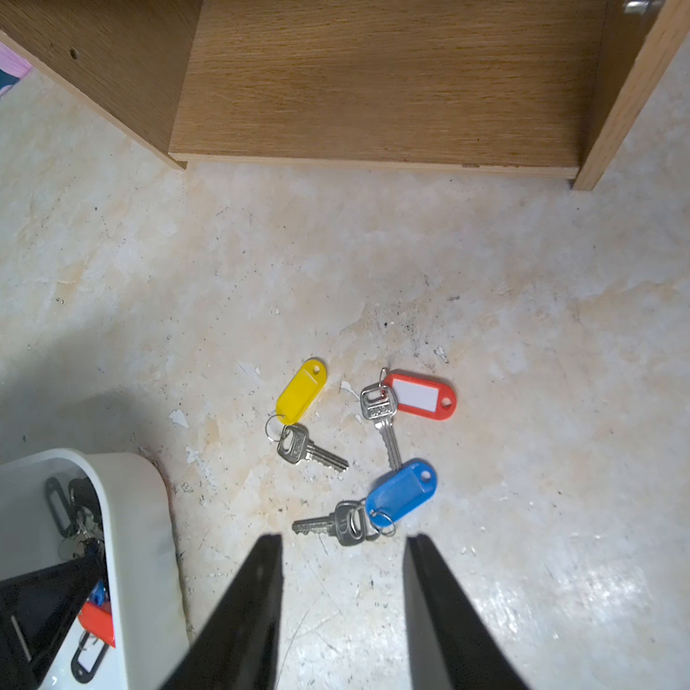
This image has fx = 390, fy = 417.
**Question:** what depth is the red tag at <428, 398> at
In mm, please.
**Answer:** around 244 mm

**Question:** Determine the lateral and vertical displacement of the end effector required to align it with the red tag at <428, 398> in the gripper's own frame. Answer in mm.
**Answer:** 62 mm to the right, 53 mm down

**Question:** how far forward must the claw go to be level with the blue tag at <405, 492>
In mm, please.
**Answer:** around 114 mm

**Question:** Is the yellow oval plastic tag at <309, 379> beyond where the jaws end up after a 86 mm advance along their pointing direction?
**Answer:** yes

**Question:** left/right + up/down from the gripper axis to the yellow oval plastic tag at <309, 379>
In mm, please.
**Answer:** 14 mm to the left, 58 mm down

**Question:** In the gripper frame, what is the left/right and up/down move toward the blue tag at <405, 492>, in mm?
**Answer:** 47 mm to the right, 100 mm down

